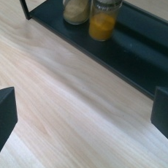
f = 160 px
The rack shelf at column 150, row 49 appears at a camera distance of 0.375 m.
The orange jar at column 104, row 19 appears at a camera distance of 0.328 m.
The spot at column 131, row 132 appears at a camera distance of 0.295 m.
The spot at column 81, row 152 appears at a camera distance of 0.274 m.
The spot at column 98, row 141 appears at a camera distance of 0.284 m.
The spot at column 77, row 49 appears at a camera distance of 0.376 m.
